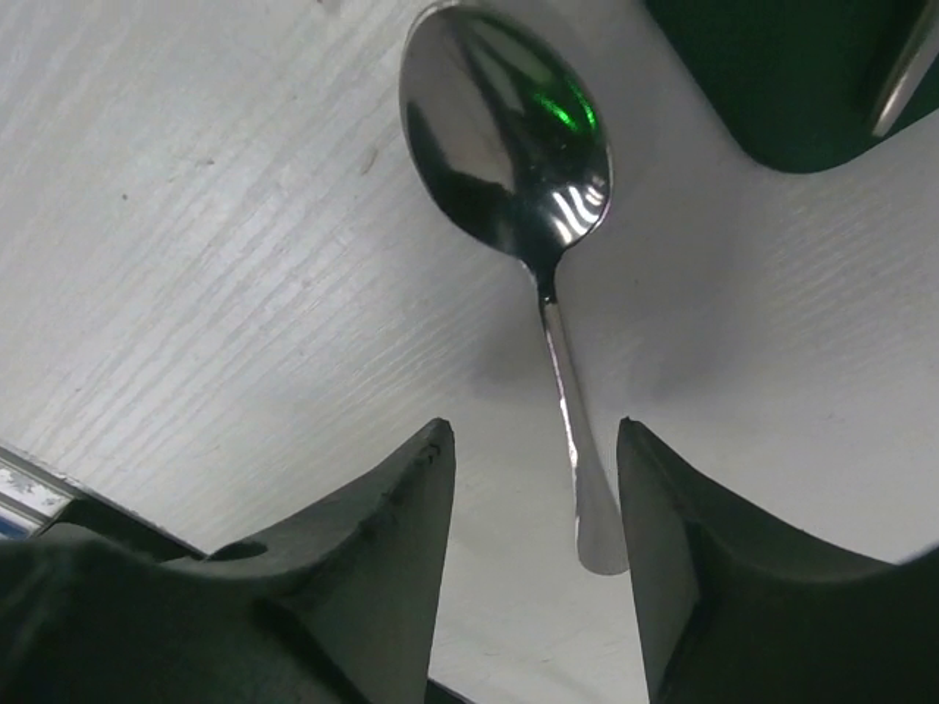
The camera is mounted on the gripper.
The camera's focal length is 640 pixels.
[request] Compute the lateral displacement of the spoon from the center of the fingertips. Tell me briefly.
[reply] 0.5cm left or so.
